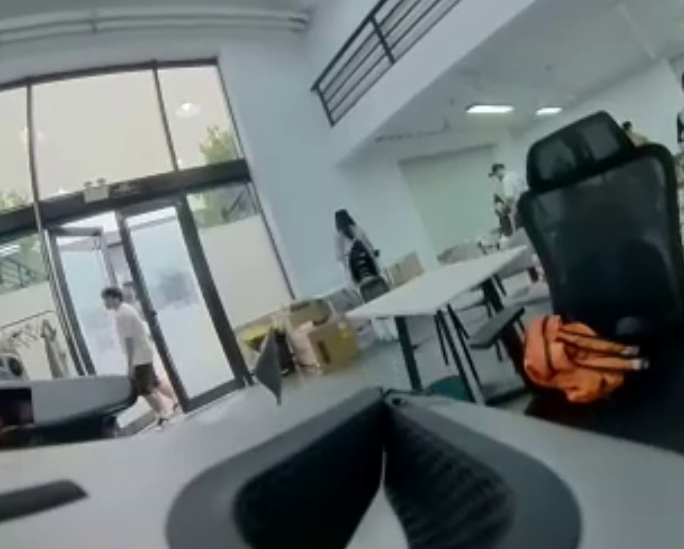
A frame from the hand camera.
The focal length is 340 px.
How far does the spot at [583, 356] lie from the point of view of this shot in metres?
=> approx. 0.76 m
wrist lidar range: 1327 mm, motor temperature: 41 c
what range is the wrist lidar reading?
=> 1327 mm
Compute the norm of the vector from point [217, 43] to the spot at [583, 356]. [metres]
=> approx. 5.52 m
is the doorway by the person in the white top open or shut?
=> open
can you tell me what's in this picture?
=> a bright, tilted view of an office-like room with glass doors, a few people, cardboard boxes, a white table and a black mesh chair with something orange on it, seen past dark gripper jaws.
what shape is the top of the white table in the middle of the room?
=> flat and rectangular
